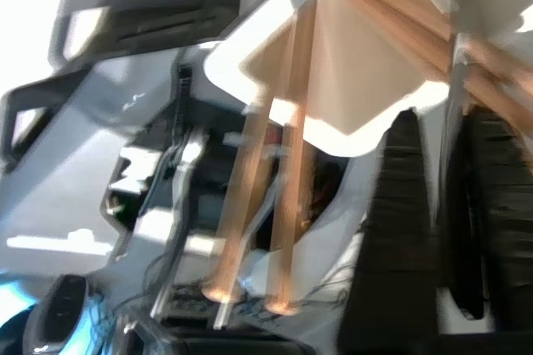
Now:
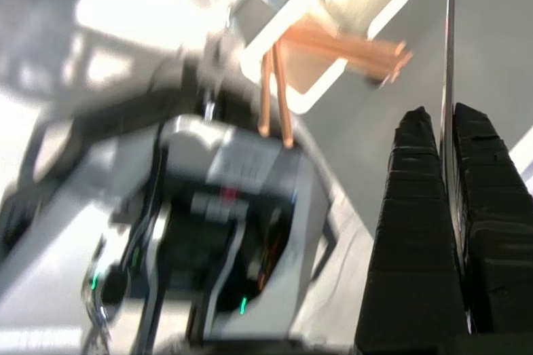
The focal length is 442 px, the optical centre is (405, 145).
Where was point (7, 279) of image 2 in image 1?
[23, 185]
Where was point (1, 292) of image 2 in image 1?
[18, 197]
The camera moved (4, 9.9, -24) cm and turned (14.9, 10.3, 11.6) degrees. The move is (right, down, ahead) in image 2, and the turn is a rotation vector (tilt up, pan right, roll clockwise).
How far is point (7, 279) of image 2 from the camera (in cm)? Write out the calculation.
In image 1: (23, 185)
Lens distortion: small
Without the rotation = (23, 185) rotated by (-14.9, -10.3, -11.6) degrees = (-158, 443)
Disparity in x = -158 - 7 = -165 px
Pixels from centre = -158 - 405 = -563 px
Depth = (focal length × move right - pixels from centre × move ahead) / disparity = (442 × 4 - (-563) × (-24)) / (-165) = (1768 - 13512) / (-165) = -11744 / (-165) = 71.2 cm
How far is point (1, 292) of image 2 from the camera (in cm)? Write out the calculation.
In image 1: (18, 197)
Lens distortion: small
Without the rotation = (18, 197) rotated by (-14.9, -10.3, -11.6) degrees = (-168, 463)
Disparity in y = 463 - 292 = 171 px
Pixels from centre = 463 - 145 = 318 px
Depth = (focal length × move down - pixels from centre × move ahead) / disparity = (442 × 9.9 - 318 × (-24)) / 171 = (4375.8 - (-7632)) / 171 = 12007.8 / 171 = 70.2 cm
